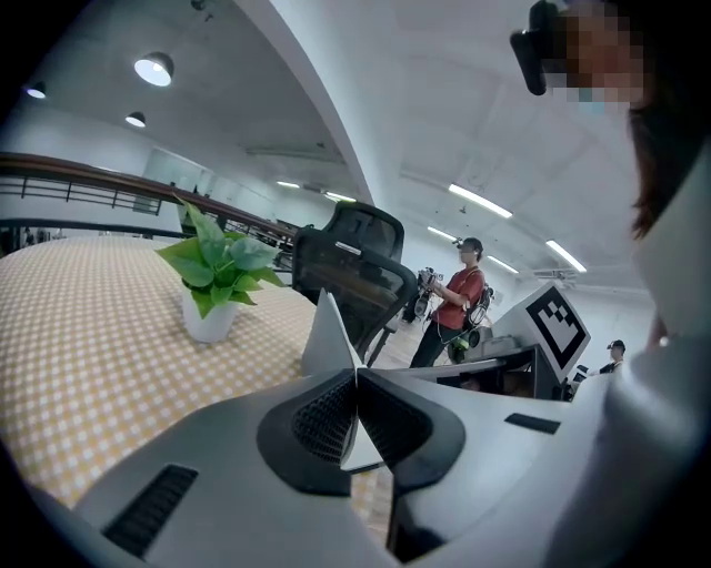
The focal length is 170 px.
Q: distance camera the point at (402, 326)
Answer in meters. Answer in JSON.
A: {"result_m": 3.700}
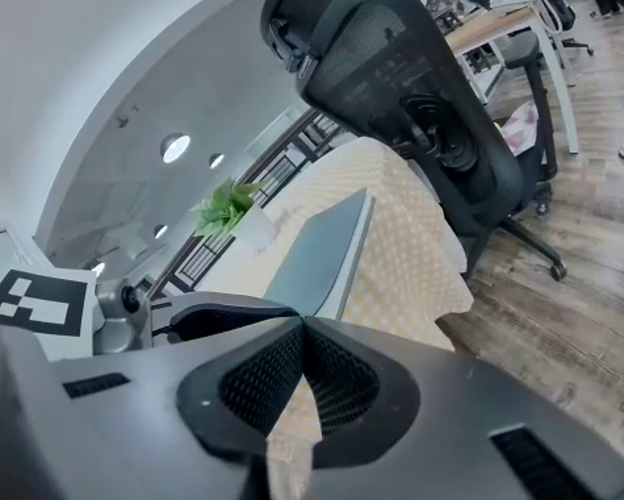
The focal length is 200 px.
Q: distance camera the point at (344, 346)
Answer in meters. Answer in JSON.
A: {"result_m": 0.080}
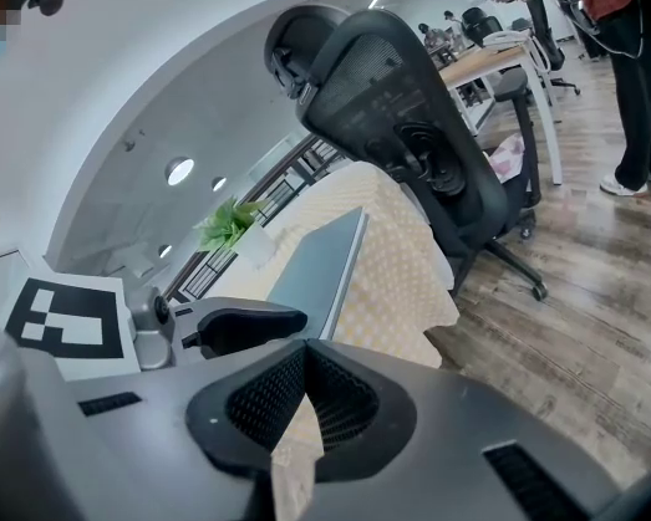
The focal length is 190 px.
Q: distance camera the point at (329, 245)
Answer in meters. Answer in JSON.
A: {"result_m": 0.261}
